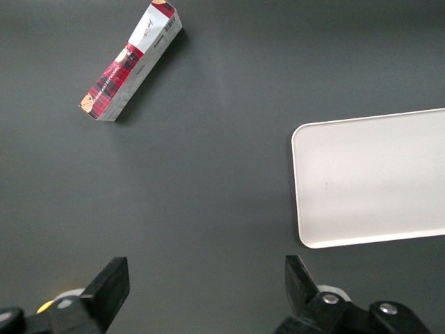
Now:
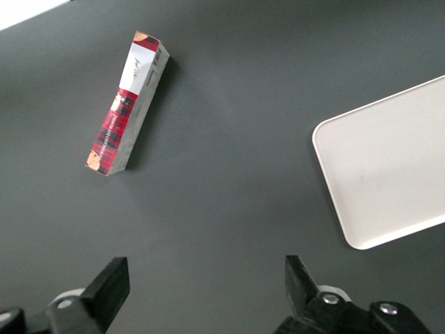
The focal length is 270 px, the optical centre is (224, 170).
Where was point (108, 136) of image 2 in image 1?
[106, 84]
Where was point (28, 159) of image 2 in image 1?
[24, 88]
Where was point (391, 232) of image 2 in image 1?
[340, 239]
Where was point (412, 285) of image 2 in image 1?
[346, 290]
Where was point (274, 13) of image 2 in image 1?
[287, 15]
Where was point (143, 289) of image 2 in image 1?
[104, 237]
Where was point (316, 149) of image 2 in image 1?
[292, 148]
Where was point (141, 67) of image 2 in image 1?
[153, 28]
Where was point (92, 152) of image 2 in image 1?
[88, 94]
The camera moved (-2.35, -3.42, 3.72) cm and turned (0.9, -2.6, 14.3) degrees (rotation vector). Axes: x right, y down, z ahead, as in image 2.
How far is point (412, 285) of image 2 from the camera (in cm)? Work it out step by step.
Match in image 1: (346, 290)
Lens distortion: small
Without the rotation = (346, 290) rotated by (-0.9, 2.6, -14.3) degrees = (389, 262)
Shift in x = 389 − 412 = -23 px
Pixels from centre = 389 − 224 = 165 px
Depth = (focal length × move right − pixels from centre × move ahead) ÷ shift = (270 × (-2.35) − 165 × 3.72) ÷ (-23) = (-634.5 − 613.8) ÷ (-23) = -1248.3 ÷ (-23) = 54.3 cm
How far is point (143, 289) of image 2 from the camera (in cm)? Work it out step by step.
Match in image 1: (104, 237)
Lens distortion: small
Without the rotation = (104, 237) rotated by (-0.9, 2.6, -14.3) degrees = (138, 266)
Shift in y = 266 − 289 = -23 px
Pixels from centre = 266 − 170 = 96 px
Depth = (focal length × move down − pixels from centre × move ahead) ÷ shift = (270 × (-3.42) − 96 × 3.72) ÷ (-23) = (-923.4 − 357.12) ÷ (-23) = -1280.52 ÷ (-23) = 55.7 cm
